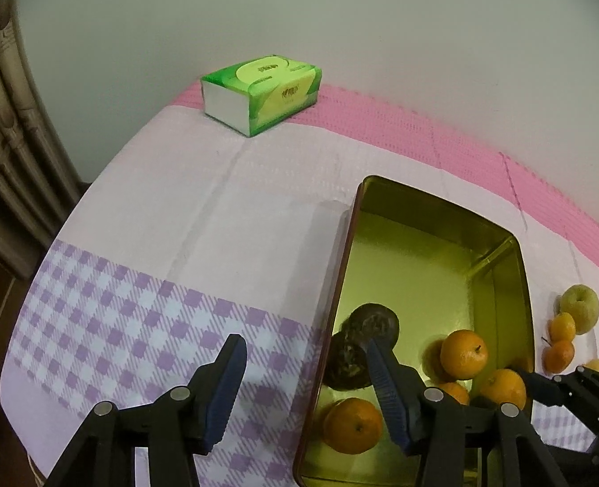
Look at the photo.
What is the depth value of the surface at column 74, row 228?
0.219 meters

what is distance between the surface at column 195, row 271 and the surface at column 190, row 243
0.028 meters

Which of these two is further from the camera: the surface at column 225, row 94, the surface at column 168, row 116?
The surface at column 168, row 116

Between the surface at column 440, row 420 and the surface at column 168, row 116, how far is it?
0.422 meters

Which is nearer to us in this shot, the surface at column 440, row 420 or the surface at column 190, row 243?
The surface at column 440, row 420

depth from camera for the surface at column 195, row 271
0.210 meters

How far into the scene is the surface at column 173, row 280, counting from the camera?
0.203 meters

